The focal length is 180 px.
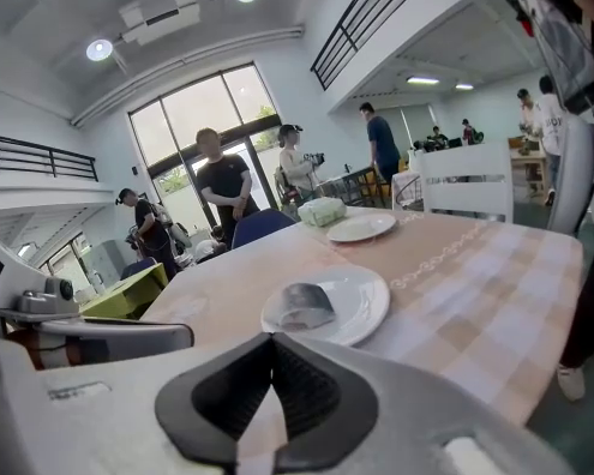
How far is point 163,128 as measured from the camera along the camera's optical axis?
3.205m

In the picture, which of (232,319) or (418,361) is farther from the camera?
(232,319)

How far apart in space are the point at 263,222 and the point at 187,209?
367.7 centimetres

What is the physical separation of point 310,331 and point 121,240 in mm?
4941

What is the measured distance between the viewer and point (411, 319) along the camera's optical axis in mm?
147

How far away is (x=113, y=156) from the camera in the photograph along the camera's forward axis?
2.762 meters

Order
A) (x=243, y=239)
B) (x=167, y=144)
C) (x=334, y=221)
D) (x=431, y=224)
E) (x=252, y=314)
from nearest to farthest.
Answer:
1. (x=252, y=314)
2. (x=431, y=224)
3. (x=334, y=221)
4. (x=243, y=239)
5. (x=167, y=144)

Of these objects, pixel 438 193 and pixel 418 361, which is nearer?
pixel 418 361

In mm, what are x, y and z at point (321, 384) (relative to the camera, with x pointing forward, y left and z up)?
(63, -12, -60)

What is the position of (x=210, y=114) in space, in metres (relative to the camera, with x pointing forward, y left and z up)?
(3.446, 1.928, 2.901)

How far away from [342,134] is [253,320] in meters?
4.786

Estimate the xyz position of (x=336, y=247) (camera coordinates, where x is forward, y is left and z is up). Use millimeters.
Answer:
(358, -78, -20)

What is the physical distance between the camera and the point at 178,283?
453 mm

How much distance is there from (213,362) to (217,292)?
0.296 m

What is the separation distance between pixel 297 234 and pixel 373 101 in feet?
16.879

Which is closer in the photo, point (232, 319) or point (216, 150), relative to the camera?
point (232, 319)

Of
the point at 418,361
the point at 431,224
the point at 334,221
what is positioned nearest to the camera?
the point at 418,361

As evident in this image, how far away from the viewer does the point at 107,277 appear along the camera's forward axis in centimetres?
245.6

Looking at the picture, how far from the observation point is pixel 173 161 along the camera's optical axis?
3.459m

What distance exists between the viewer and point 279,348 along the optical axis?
3.57 inches

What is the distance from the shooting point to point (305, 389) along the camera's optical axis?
0.070 m

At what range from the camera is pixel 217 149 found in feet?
4.529

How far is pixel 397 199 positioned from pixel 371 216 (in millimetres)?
1350
